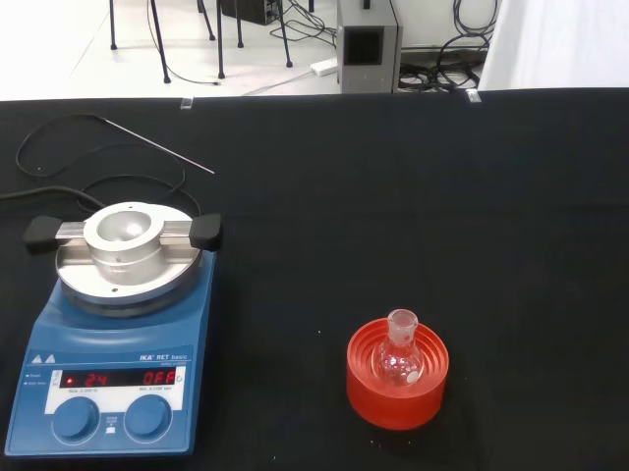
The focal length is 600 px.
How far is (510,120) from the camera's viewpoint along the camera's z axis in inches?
39.31

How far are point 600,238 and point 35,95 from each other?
2387mm

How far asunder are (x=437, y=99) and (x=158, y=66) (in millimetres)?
1988

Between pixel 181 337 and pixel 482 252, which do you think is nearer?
pixel 181 337

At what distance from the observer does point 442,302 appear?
0.679 meters

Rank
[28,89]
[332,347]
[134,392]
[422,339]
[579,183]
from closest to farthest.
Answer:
[134,392] → [422,339] → [332,347] → [579,183] → [28,89]

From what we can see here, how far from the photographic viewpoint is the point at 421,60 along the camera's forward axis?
8.928ft

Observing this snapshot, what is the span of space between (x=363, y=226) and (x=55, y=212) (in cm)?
41.0

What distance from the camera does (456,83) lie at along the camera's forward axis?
8.553ft

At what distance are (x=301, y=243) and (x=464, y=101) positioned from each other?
47.2 centimetres

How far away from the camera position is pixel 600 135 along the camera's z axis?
959mm

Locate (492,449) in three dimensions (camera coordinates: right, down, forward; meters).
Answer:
(0.157, 0.192, 0.542)

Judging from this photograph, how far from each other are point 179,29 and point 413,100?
7.609ft

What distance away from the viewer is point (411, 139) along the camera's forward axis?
952 mm

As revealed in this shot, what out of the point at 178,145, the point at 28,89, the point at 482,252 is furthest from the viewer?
the point at 28,89

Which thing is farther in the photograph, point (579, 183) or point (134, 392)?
point (579, 183)

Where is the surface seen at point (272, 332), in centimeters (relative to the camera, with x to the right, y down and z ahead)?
(-4.8, 10.4, 64.6)

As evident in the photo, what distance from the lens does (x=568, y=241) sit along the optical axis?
761 mm

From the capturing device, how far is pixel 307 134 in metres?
0.964

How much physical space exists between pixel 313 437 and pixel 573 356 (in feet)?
0.928

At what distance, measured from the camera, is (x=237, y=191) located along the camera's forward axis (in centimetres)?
84.5

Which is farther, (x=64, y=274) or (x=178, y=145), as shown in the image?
(x=178, y=145)

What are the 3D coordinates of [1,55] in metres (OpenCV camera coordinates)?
(-1.461, -0.842, 2.805)
